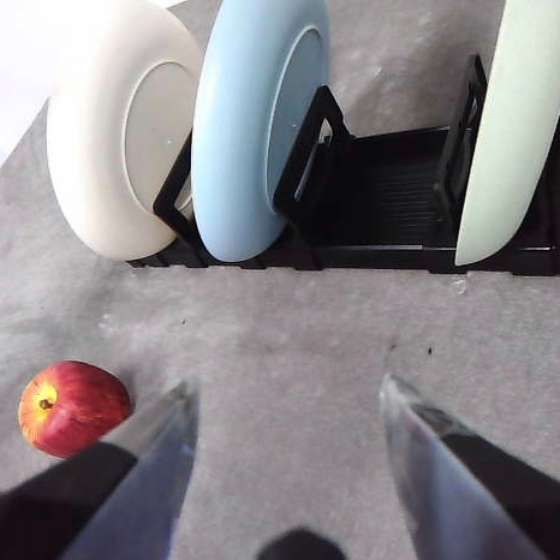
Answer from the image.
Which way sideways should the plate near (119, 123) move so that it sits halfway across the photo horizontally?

Right

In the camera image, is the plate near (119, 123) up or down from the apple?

Up

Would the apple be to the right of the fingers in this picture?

Nope

